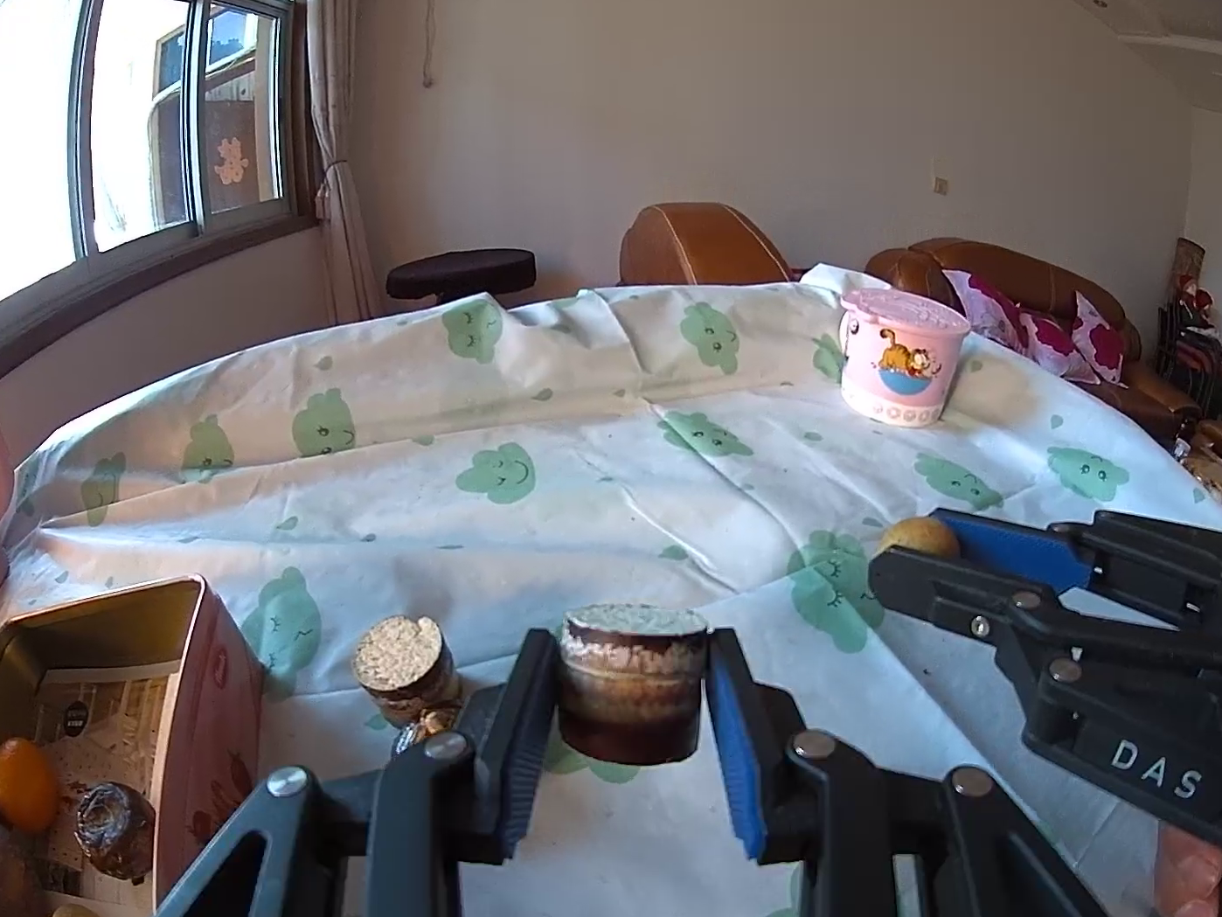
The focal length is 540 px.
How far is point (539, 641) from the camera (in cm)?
11.1
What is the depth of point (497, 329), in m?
0.351
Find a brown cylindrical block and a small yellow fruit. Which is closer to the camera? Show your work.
Brown cylindrical block: pixel (633, 662), depth ~ 10.2 cm
Small yellow fruit: pixel (929, 536), depth ~ 13.5 cm
Depths: 10.2 < 13.5
Closer: brown cylindrical block
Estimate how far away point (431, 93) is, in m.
1.699
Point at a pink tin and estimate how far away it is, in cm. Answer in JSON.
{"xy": [899, 338], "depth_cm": 32.0}
